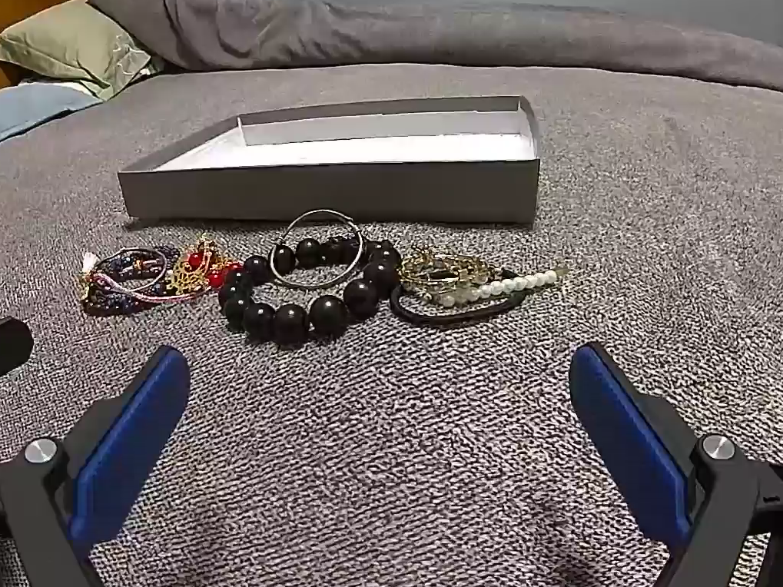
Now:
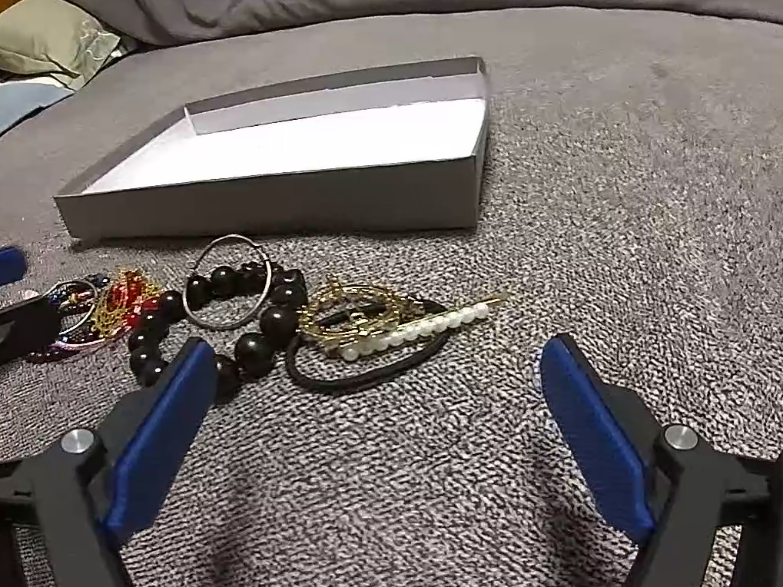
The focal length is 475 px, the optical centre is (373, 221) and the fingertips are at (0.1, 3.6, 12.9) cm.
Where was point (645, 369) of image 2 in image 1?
[685, 321]
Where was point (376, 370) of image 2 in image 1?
[470, 313]
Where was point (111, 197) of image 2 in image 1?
[183, 177]
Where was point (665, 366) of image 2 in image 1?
[700, 318]
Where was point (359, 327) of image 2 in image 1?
[454, 280]
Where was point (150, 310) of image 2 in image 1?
[234, 272]
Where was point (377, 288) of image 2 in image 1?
[461, 257]
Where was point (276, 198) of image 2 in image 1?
[350, 192]
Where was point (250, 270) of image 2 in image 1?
[338, 241]
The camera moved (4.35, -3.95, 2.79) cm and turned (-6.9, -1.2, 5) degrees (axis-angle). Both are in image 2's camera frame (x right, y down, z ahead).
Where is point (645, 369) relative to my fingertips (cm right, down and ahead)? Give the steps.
Match in image 1: (685, 321)
Lens distortion: significant, but it mostly cancels in the depth
Corrected for the turn = (685, 321) rotated by (6.9, 1.2, -5) degrees = (700, 236)
Parallax in y = 236 - 369 = -133 px
Pixels from centre = 236 - 221 = 15 px
Depth = (focal length * move down - pixels from centre * move ahead) / parallax = (475 * (-3.95) - 15 * 2.79) / (-133) = (-1876.25 - 41.85) / (-133) = -1918.1 / (-133) = 14.4 cm
Right of the camera ~ 9.8 cm
Down from the camera ~ 5.3 cm
From the fingertips = (right, down, depth) - fingertips = (9.8, 5.3, 14.4) - (0.1, 3.6, 12.9) = (9.7, 1.7, 1.5) cm
Between the fingers? no
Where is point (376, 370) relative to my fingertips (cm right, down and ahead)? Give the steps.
Match in image 1: (470, 313)
Lens distortion: small
Corrected for the turn = (470, 313) rotated by (6.9, 1.2, -5) degrees = (484, 246)
Parallax in y = 246 - 370 = -124 px
Pixels from centre = 246 - 221 = 25 px
Depth = (focal length * move down - pixels from centre * move ahead) / parallax = (475 * (-3.95) - 25 * 2.79) / (-124) = (-1876.25 - 69.75) / (-124) = -1946 / (-124) = 15.7 cm
Right of the camera ~ 0.1 cm
Down from the camera ~ 5.1 cm
From the fingertips = (right, down, depth) - fingertips = (0.1, 5.1, 15.7) - (0.1, 3.6, 12.9) = (0.0, 1.5, 2.8) cm
Between the fingers? no
